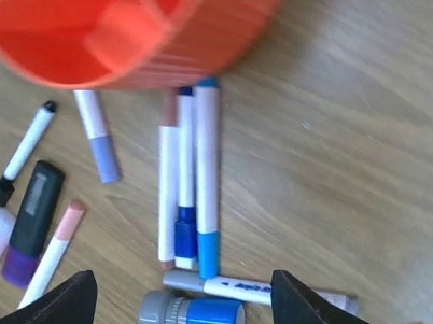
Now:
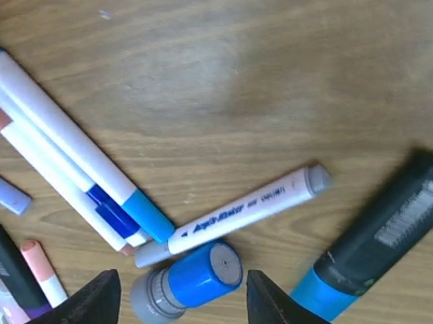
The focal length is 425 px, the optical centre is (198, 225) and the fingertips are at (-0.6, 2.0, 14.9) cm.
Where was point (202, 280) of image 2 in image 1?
out of view
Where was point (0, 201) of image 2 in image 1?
[97, 163]
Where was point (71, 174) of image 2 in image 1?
[183, 189]
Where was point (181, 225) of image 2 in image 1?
[223, 275]
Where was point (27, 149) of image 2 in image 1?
[169, 151]
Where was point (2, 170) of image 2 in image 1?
[119, 145]
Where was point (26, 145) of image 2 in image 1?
[170, 148]
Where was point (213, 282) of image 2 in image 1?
out of view
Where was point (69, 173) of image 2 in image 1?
[182, 187]
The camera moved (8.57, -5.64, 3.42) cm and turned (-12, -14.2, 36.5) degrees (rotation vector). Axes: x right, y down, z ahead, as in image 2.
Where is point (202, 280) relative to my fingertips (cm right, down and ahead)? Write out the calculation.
In image 1: out of view, so can't triangulate
Estimated depth ≈ 20.9 cm
Right of the camera = (x - centre x) * depth / focal length = (202 - 198) * 20.9 / 425 = 0.2 cm
Down from the camera = (y - centre y) * depth / focal length = (280 - 225) * 20.9 / 425 = 2.7 cm
From the fingertips = (right, down, depth) - fingertips = (0.2, 2.7, 20.9) - (-0.6, 2.0, 14.9) = (0.8, 0.7, 6.0) cm
Is that point where the fingertips would close? no
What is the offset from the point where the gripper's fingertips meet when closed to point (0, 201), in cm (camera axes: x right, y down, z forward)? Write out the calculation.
In image 1: (97, 163)
Lens distortion: small
Without the rotation = (97, 163) rotated by (12, 14.2, -36.5) degrees = (151, 119)
Shift in x = 151 - 0 = 151 px
Pixels from centre = 151 - 198 = -47 px
Depth = (focal length * move right - pixels from centre * move ahead) / shift = (425 * 8.57 - (-47) * 3.42) / 151 = (3642.25 - (-160.74)) / 151 = 3802.99 / 151 = 25.2 cm
Right of the camera ≈ -11.9 cm
Down from the camera ≈ -1.4 cm
From the fingertips = (right, down, depth) - fingertips = (-11.9, -1.4, 25.2) - (-0.6, 2.0, 14.9) = (-11.3, -3.4, 10.3) cm
Is that point where the fingertips would close? no
